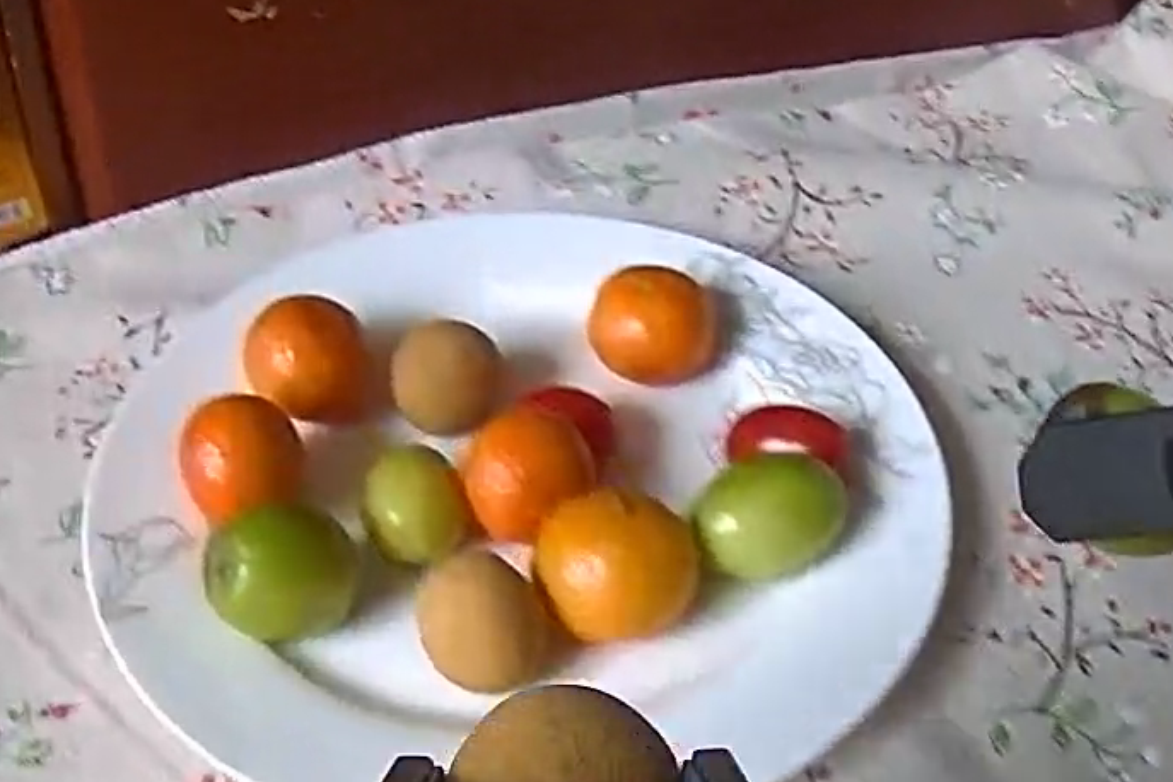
Operator: For my lab report, what is the width of the biggest orange located at (613, 559)? Tell me briefly.
Robot: Approximately 3 centimeters.
Operator: What depth does the camera see the white plate at? Tell me briefly.
Robot: It's about 27 centimeters away.
Operator: How far apart, point to point, are the biggest orange located at (613, 559) and the white plate located at (764, 673)? Tell me briefly.
Robot: Looks like 4 centimeters.
